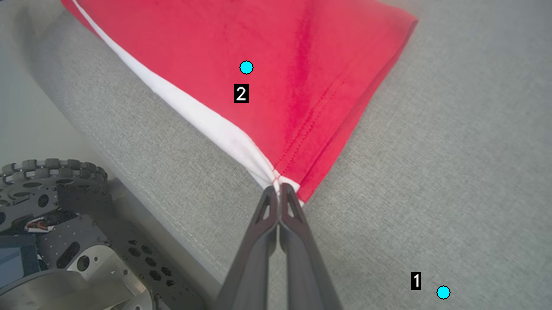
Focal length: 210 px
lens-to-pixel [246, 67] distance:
0.148 m
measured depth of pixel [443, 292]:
0.116 m
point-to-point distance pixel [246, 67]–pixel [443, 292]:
0.183 m
